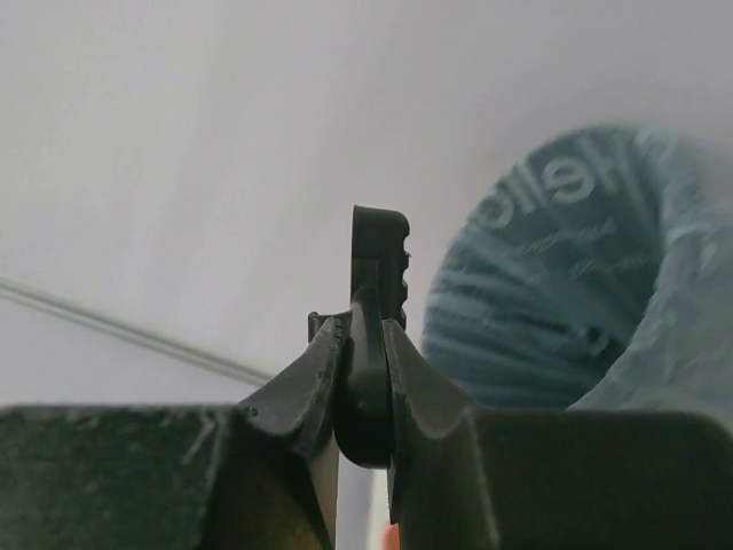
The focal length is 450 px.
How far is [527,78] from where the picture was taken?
46.7 cm

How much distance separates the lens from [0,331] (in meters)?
0.80

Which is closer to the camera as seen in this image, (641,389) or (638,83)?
(641,389)

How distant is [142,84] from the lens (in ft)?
1.73

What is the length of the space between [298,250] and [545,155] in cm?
43.0

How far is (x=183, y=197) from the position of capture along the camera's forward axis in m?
0.64

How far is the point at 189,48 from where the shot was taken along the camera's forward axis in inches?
19.22

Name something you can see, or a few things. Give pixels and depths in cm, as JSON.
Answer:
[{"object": "scoop", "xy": [379, 259], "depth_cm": 20.1}]

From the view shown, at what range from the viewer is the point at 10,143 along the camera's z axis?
0.61 m

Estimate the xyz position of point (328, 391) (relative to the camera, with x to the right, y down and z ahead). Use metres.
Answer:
(-0.008, 0.022, 0.088)

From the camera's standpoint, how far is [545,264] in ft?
1.34

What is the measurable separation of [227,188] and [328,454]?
0.59m

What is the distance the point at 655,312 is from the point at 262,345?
795 millimetres

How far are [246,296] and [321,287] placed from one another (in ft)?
0.47

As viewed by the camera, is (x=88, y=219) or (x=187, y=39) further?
(x=88, y=219)

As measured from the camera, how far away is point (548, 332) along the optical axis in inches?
16.57

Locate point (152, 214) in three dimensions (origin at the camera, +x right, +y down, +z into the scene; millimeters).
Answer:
(-328, -97, 676)
